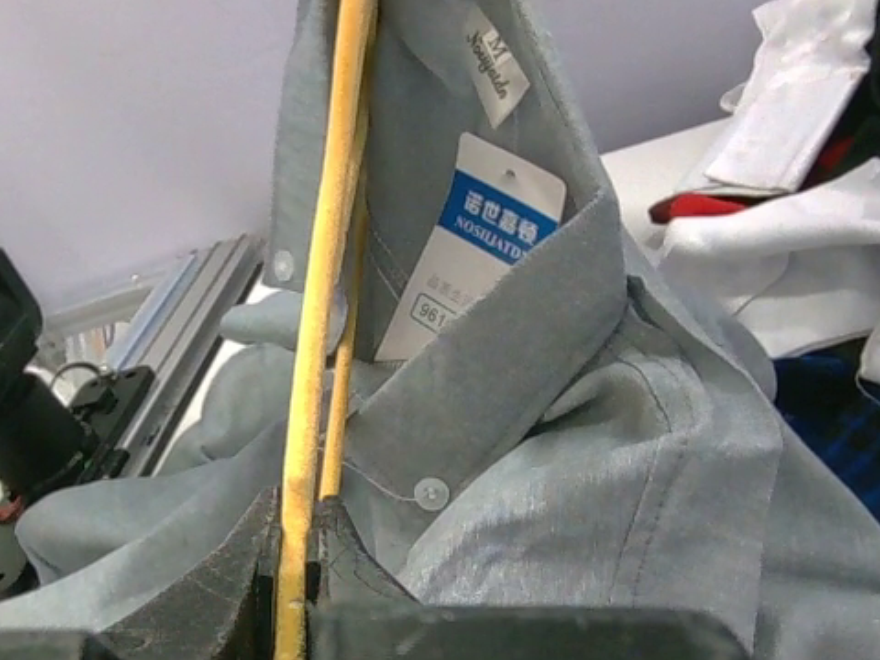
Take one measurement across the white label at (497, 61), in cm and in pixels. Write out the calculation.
Actual size ≈ 1.3 cm
Opposite edges: (472, 73), (512, 55)
Size in pixels = √((512 - 472)² + (73 - 55)²) = 44 px
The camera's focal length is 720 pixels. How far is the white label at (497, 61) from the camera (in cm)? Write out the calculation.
Depth = focal length · actual size / size in pixels = 720 · 1.3 / 44 = 21.3 cm
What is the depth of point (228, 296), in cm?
60.8
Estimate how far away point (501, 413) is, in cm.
21.7
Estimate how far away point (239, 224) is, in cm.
66.5
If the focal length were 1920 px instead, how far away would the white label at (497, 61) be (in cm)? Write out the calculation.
Depth = focal length · actual size / size in pixels = 1920 · 1.3 / 44 = 56.7 cm
